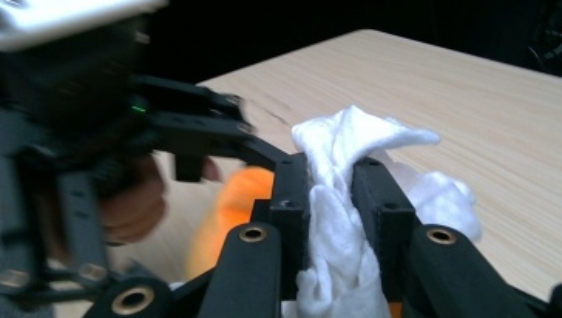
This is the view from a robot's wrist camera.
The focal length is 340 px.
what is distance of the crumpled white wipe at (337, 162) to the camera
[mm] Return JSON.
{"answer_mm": 95}
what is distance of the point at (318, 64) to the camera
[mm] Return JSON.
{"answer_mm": 550}
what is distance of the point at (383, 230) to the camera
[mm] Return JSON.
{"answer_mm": 72}
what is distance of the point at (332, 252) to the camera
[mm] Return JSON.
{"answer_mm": 79}
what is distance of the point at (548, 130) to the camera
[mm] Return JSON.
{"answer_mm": 339}
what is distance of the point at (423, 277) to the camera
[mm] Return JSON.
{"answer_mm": 59}
